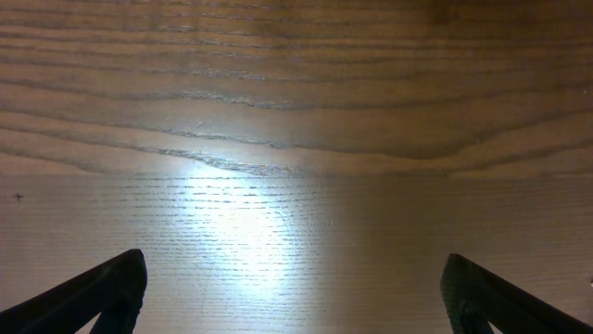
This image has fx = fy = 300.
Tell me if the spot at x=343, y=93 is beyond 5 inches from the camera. yes
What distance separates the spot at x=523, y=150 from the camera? 8.1 inches
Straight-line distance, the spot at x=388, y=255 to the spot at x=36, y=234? 10.5 inches
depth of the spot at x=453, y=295 3.5 inches
